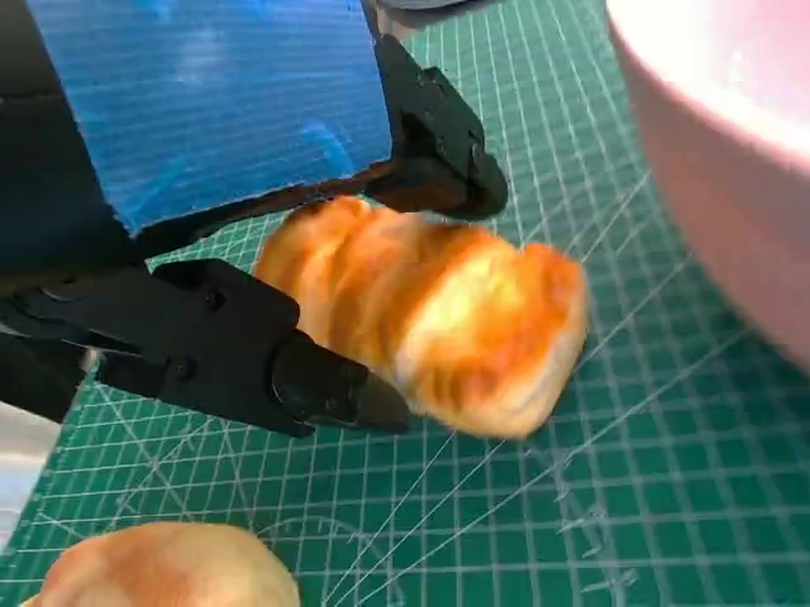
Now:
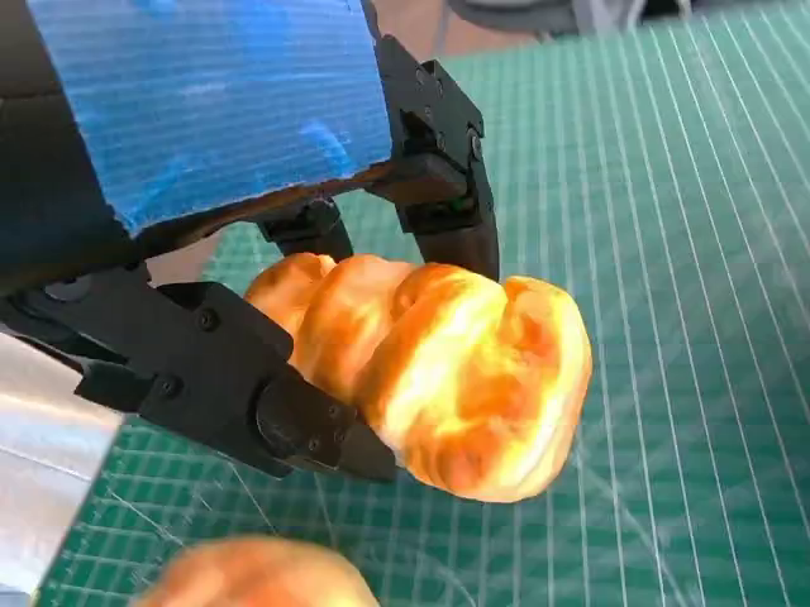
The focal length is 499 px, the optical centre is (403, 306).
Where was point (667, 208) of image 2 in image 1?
[558, 120]
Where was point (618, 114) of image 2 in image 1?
[509, 48]
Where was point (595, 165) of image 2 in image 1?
[488, 98]
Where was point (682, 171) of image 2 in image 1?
[572, 84]
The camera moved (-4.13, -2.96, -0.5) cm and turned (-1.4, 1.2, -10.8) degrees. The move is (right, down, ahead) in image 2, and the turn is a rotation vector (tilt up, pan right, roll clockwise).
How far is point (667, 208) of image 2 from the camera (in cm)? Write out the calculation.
Match in image 1: (558, 120)
Lens distortion: small
Without the rotation = (558, 120) rotated by (1.4, -1.2, 10.8) degrees = (581, 139)
Disparity in x = 581 - 667 = -86 px
Pixels from centre = 581 - 403 = 178 px
Depth = (focal length * move right - pixels from centre * move ahead) / disparity = (499 * (-4.13) - 178 * (-0.5)) / (-86) = (-2060.87 - (-89)) / (-86) = -1971.87 / (-86) = 22.9 cm
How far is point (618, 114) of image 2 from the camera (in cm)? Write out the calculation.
Match in image 1: (509, 48)
Lens distortion: small
Without the rotation = (509, 48) rotated by (1.4, -1.2, 10.8) degrees = (547, 58)
Disparity in x = 547 - 618 = -71 px
Pixels from centre = 547 - 403 = 144 px
Depth = (focal length * move right - pixels from centre * move ahead) / disparity = (499 * (-4.13) - 144 * (-0.5)) / (-71) = (-2060.87 - (-72)) / (-71) = -1988.87 / (-71) = 28.0 cm
